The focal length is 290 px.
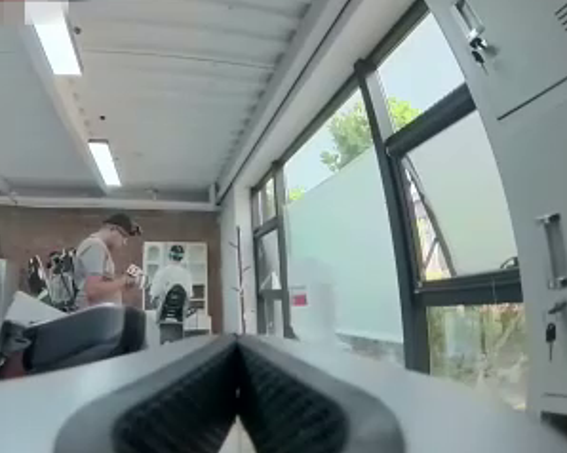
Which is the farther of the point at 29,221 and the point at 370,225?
the point at 29,221

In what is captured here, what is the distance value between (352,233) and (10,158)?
165.83 inches

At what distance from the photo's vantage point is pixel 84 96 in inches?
84.32

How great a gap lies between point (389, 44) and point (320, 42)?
0.464 m

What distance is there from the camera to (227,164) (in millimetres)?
3994

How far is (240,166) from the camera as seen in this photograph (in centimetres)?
370.1

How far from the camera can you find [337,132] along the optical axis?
2.332 metres

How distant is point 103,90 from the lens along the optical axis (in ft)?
7.025

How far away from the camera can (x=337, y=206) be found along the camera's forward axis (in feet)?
7.597

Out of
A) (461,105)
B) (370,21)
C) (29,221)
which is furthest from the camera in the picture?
(29,221)

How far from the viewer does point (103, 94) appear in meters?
2.181

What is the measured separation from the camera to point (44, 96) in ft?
6.396

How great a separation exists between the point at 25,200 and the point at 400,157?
5.041 metres

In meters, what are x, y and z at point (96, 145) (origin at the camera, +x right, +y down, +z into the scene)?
(-1.844, -0.781, 2.421)

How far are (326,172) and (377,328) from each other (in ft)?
4.419

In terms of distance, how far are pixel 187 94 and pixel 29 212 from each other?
11.546ft

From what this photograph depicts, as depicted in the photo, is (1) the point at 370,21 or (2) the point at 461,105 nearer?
(2) the point at 461,105

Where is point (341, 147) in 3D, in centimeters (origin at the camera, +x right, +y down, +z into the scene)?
(48.0, -63.7, 228.9)

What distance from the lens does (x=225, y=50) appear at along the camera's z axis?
1986 millimetres

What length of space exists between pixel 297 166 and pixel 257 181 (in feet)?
3.802

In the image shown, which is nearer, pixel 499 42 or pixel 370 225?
pixel 499 42

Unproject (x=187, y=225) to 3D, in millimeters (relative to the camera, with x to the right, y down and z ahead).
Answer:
(-1556, -1, 4516)

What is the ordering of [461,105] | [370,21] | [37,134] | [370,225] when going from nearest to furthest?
[461,105] < [370,21] < [370,225] < [37,134]
